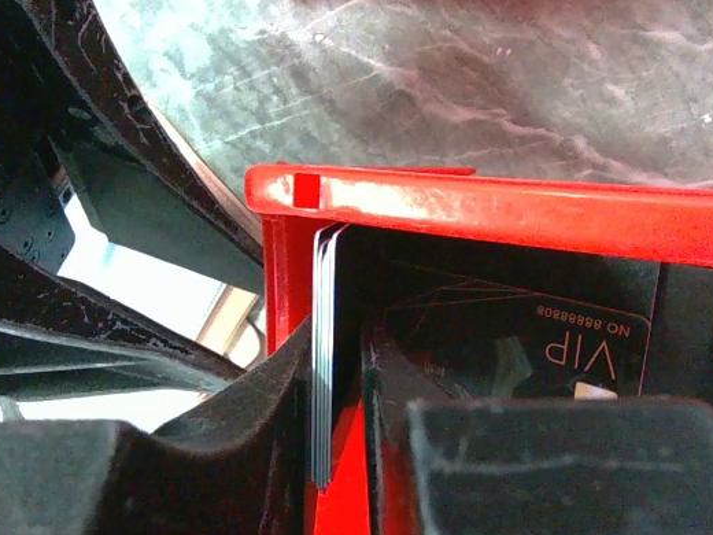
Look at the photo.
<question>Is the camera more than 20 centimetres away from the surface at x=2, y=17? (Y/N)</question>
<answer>N.</answer>
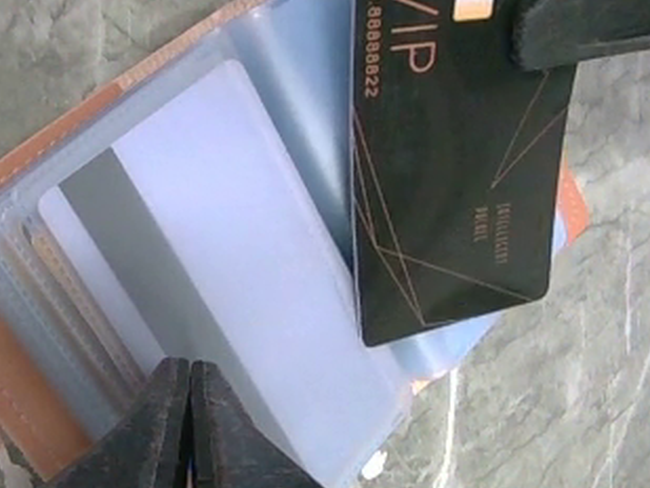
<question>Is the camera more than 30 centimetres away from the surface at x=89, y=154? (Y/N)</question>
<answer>N.</answer>
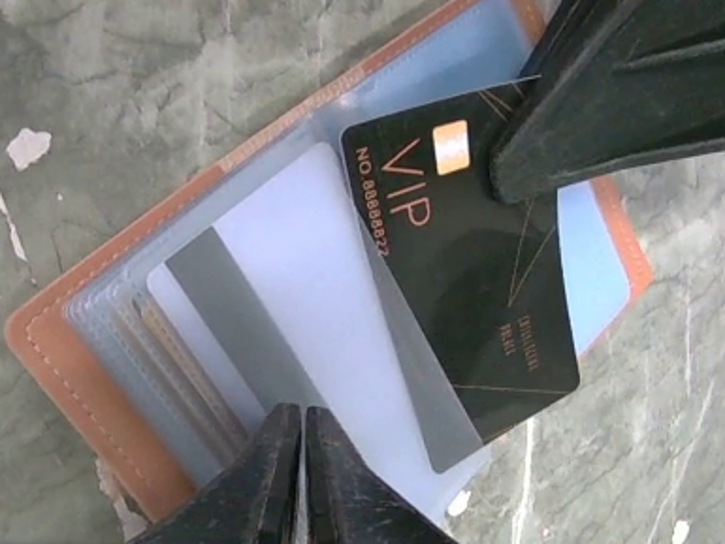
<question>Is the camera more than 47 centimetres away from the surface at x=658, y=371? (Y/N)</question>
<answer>N.</answer>
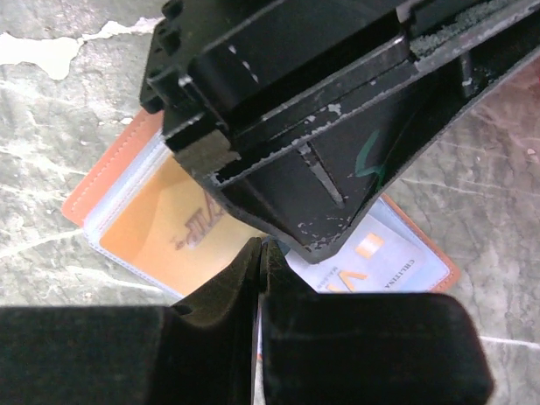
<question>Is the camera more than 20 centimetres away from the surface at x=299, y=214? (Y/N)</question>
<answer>N.</answer>
